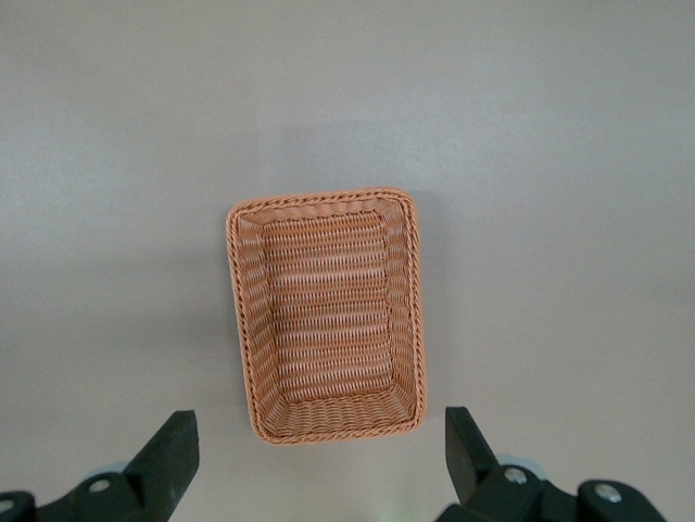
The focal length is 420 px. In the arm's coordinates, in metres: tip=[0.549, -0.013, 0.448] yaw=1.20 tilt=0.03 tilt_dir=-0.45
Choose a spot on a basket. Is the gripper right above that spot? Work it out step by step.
Basket: pixel (324, 265)
Spot straight below the gripper: (340, 259)
Offset right in the image ≈ -0.023 m
Offset up in the image ≈ -0.009 m
Image right, in the arm's axes = (cos(yaw), sin(yaw)) = (cos(1.20), sin(1.20)) = (0.362, 0.932)
Image up, in the arm's axes = (-sin(yaw), cos(yaw)) = (-0.932, 0.362)
Move = offset right · image right + offset up · image up = -0.023 · (0.362, 0.932) + (-0.009) · (-0.932, 0.362) = (0.000, -0.025) m
Goal = tip + move = (0.549, -0.013) + (0.000, -0.025) = (0.549, -0.038) m
Length of the move = √(0.000² + (-0.025)²) = 0.025 m
Lined up (within 0.02 m)? 0.025 ≥ 0.02, so no
